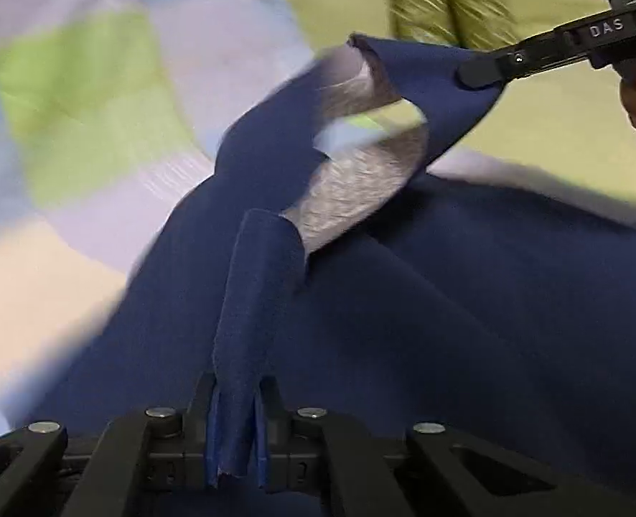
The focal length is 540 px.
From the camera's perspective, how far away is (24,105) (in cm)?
38.2

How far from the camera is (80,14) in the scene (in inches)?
16.04

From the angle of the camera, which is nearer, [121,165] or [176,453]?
[176,453]

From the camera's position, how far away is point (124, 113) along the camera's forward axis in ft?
1.520

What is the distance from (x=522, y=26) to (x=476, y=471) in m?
1.313

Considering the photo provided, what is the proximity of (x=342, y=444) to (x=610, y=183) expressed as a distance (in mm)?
620

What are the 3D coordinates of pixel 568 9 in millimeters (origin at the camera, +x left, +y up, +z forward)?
(-621, 590, 1102)

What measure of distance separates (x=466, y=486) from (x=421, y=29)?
3.272 ft

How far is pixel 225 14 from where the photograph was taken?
0.536m

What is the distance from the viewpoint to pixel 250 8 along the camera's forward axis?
1.840 feet

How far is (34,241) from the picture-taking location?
1.297 ft

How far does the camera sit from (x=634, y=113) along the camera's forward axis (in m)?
0.294

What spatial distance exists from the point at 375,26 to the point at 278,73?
0.393 metres

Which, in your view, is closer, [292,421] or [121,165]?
[292,421]

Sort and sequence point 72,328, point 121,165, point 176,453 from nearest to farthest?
1. point 176,453
2. point 72,328
3. point 121,165

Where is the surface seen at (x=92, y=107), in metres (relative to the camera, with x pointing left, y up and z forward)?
(0.197, 0.136, 0.437)

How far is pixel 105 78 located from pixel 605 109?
776mm

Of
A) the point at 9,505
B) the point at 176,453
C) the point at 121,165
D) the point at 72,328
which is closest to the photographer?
the point at 9,505

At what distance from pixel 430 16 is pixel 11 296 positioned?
2.875ft

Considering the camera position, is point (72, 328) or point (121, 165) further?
point (121, 165)

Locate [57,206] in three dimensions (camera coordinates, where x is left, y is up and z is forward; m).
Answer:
(0.220, 0.045, 0.419)

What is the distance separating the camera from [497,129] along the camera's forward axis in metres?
0.704

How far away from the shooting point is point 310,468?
0.321ft
